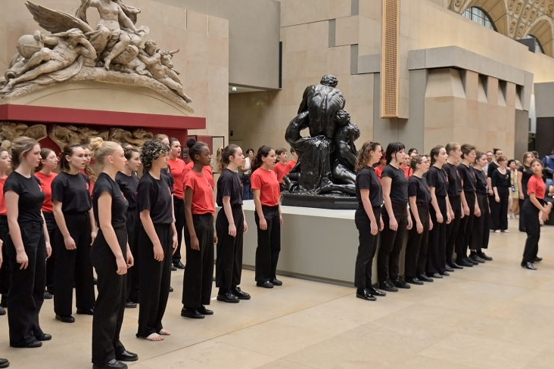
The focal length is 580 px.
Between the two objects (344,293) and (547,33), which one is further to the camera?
(547,33)

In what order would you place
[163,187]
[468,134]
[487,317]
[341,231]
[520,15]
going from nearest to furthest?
[163,187], [487,317], [341,231], [468,134], [520,15]

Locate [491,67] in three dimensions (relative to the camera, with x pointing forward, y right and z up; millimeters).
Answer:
(18804, 7126, 3883)

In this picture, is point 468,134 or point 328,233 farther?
point 468,134

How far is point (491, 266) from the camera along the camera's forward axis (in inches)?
345

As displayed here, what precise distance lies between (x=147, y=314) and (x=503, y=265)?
5891mm

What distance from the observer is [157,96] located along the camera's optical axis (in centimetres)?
1397

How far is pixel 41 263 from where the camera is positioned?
540 centimetres

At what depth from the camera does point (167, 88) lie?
1414cm

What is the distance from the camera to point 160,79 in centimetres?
1403

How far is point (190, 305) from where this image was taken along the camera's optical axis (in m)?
5.90

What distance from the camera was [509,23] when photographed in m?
35.9

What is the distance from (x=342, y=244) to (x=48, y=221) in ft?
11.3

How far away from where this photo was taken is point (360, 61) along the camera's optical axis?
57.3 feet

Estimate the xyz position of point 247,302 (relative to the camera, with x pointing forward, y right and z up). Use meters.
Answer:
(6.65, -0.33, -1.34)

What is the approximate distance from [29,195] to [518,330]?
465 centimetres

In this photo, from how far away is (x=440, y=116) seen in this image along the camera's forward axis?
16852mm

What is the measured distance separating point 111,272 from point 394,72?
14.2m

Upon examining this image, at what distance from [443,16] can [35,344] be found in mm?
18100

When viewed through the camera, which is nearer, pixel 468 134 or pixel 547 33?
pixel 468 134

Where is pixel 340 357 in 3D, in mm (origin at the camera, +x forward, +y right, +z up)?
(4753, 525, -1414)

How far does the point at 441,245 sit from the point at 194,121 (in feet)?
26.8

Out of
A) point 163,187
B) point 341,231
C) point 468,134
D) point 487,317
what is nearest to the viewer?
point 163,187
